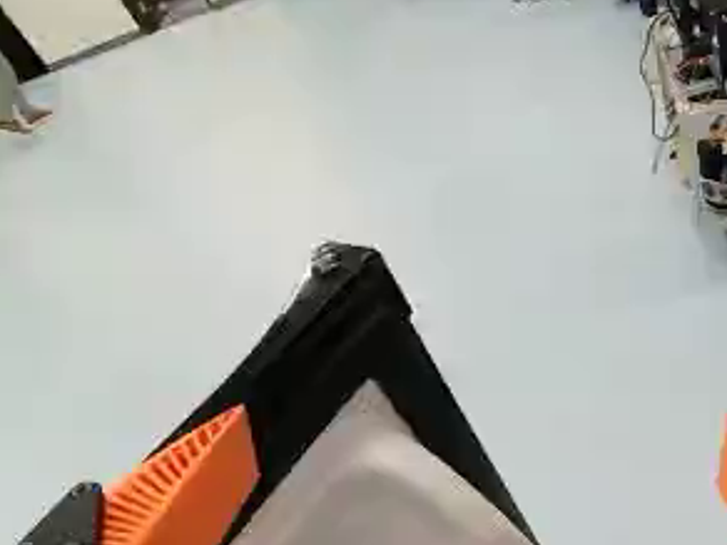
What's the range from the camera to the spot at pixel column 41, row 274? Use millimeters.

2889 millimeters

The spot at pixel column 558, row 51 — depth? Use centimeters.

243.9 centimeters

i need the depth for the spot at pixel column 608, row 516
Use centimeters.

87.4 centimeters

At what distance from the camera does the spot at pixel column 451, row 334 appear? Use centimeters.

138.0 centimeters

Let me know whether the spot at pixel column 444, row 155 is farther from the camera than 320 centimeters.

No

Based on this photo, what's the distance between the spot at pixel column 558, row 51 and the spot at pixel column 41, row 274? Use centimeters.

241.1 centimeters

